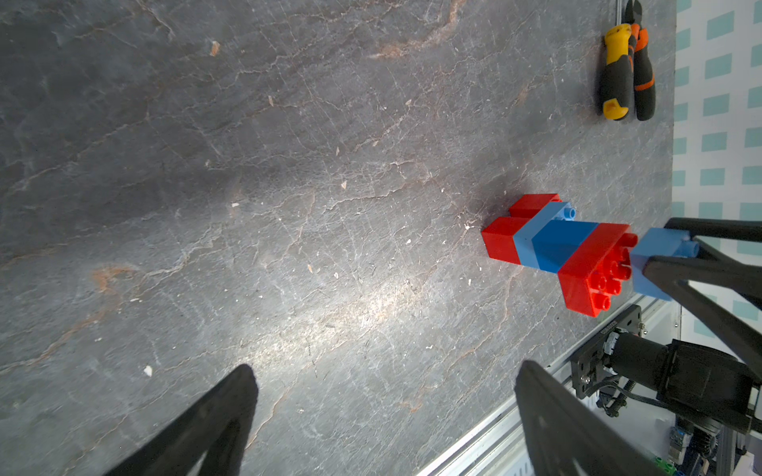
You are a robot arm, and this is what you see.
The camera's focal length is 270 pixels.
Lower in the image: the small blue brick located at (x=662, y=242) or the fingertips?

The fingertips

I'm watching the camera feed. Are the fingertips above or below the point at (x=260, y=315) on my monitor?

Below

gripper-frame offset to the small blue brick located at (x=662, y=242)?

Right: 182 millimetres / up: 4 millimetres / forward: 88 millimetres

